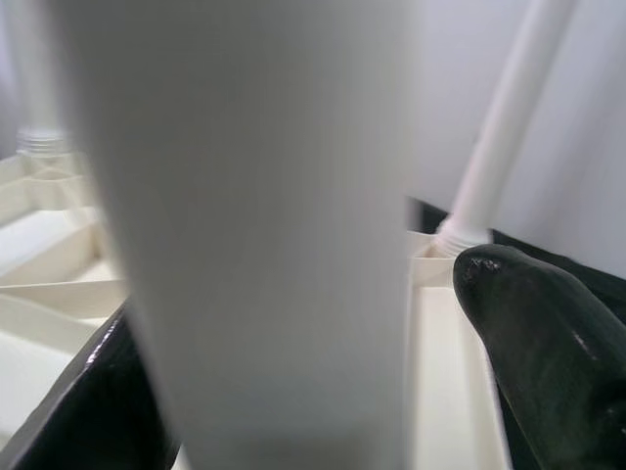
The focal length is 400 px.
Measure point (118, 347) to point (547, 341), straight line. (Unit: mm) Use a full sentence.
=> Taking depth into account, point (118, 347) and point (547, 341) are 71 mm apart.
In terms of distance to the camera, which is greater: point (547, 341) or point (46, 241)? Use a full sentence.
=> Of the two, point (547, 341) and point (46, 241), the farther is point (46, 241).
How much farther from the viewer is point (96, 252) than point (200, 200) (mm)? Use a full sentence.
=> How much farther point (96, 252) is than point (200, 200) from the camera: 340 mm.
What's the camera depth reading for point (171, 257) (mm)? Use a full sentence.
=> The camera's distance to point (171, 257) comes out to 63 mm.
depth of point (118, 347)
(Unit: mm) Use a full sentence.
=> In this image, the depth of point (118, 347) is roughly 65 mm.
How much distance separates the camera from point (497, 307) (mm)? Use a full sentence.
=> The range from the camera to point (497, 307) is 80 mm.
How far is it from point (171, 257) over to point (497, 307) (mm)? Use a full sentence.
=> The direct distance between point (171, 257) and point (497, 307) works out to 63 mm.
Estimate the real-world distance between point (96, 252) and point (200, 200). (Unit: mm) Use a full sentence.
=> The actual distance between point (96, 252) and point (200, 200) is close to 398 mm.
